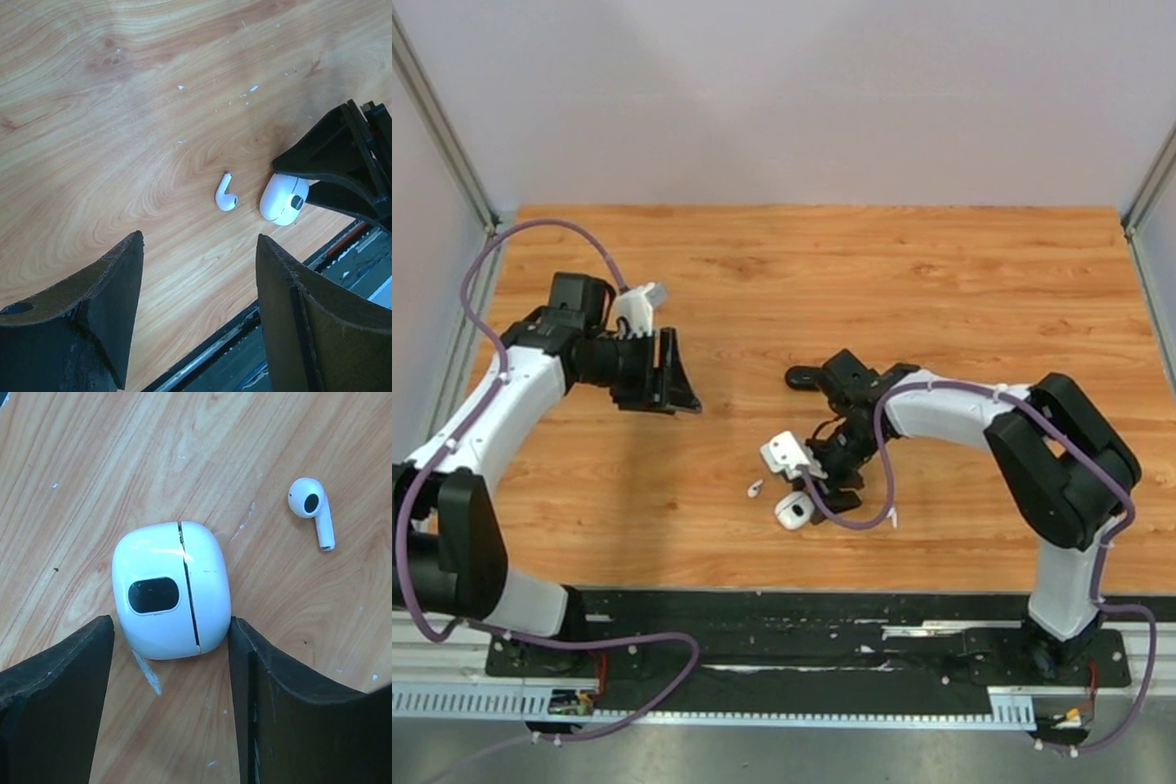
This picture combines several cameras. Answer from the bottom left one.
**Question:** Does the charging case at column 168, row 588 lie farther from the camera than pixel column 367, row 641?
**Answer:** no

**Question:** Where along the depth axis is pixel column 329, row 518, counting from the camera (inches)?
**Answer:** Roughly 5.8 in.

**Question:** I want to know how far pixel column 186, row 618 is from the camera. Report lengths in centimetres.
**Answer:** Depth: 13.1 cm.

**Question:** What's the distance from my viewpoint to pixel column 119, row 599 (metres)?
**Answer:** Pixel column 119, row 599 sits about 0.132 m away.

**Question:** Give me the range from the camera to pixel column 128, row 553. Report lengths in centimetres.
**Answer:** Looks like 13.2 cm.

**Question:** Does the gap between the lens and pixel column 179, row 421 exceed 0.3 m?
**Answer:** no

